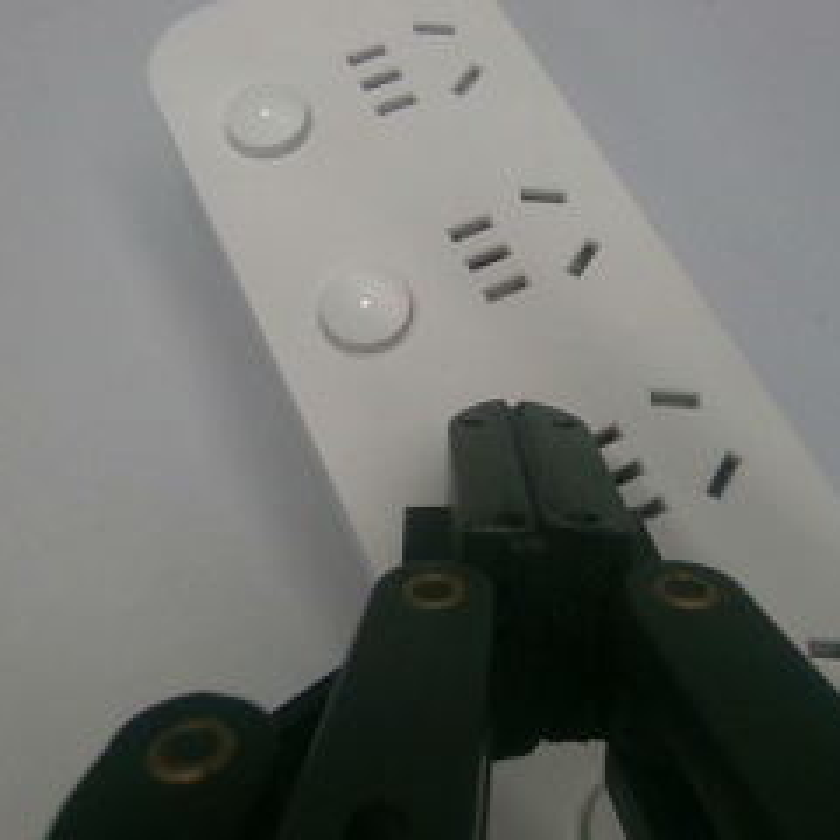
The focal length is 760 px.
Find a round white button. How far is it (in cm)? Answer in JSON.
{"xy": [271, 110], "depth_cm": 13.1}
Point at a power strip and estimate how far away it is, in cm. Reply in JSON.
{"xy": [460, 274], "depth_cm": 12.3}
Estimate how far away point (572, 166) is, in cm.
13.0
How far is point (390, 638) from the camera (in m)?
0.064
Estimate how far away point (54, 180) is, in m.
0.166
